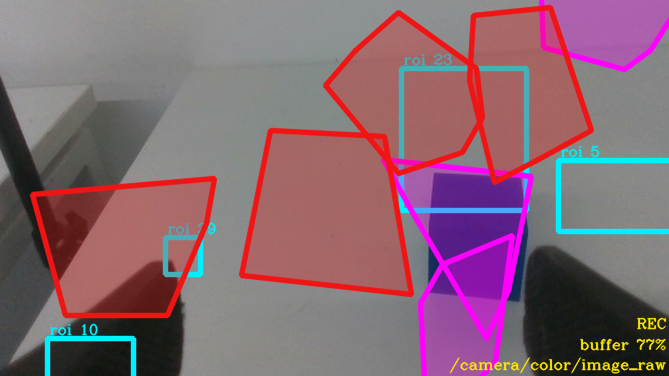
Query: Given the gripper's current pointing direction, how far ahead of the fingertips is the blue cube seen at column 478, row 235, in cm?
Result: about 16.5 cm
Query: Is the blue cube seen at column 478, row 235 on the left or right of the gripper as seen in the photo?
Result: right
